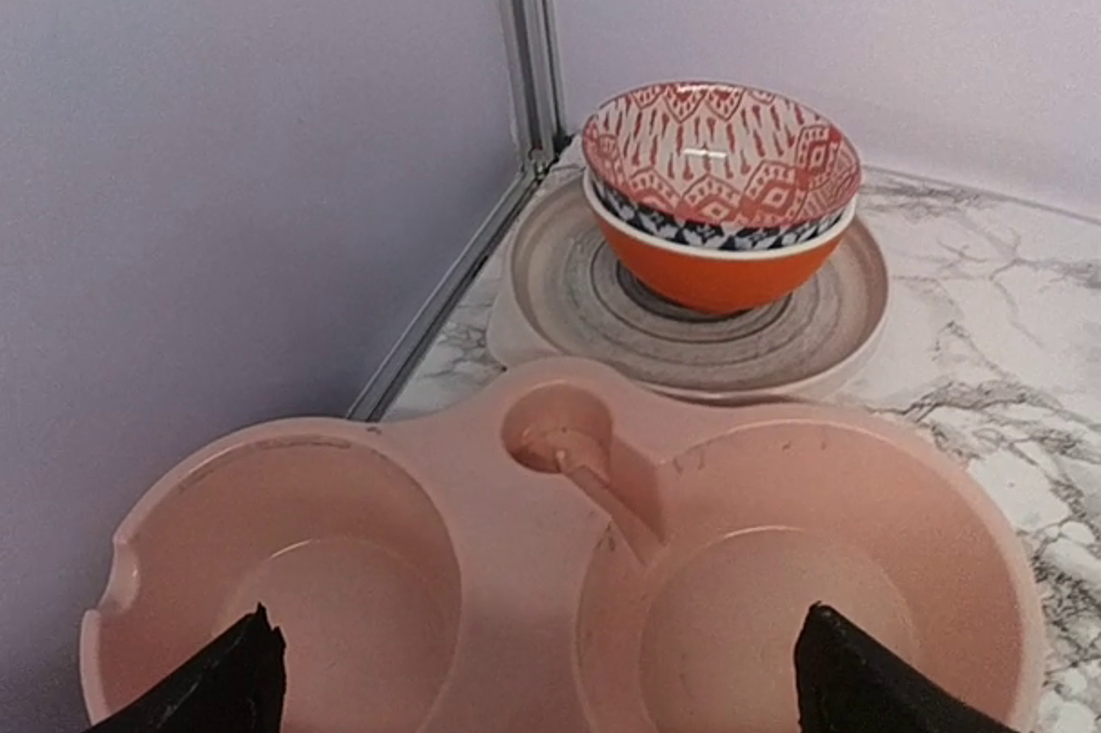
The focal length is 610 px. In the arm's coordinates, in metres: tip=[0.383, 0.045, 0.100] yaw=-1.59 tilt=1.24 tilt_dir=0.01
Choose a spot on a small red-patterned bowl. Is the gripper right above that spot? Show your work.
Small red-patterned bowl: pixel (715, 153)
Where the gripper would land: (559, 706)
Offset right in the image ≈ 0.087 m
Offset up in the image ≈ 0.236 m
Image right, in the arm's axes = (cos(yaw), sin(yaw)) = (cos(-1.59), sin(-1.59)) = (-0.019, -1.000)
Image up, in the arm's axes = (-sin(yaw), cos(yaw)) = (1.000, -0.019)
Move = offset right * image right + offset up * image up = 0.087 * (-0.019, -1.000) + 0.236 * (1.000, -0.019) = (0.234, -0.091) m
Goal = tip + move = (0.383, 0.045) + (0.234, -0.091) = (0.617, -0.046) m
Length of the move = sqrt(0.234^2 + (-0.091)^2) = 0.251 m
Lined up (within 0.02 m)? 0.251 >= 0.02, so no
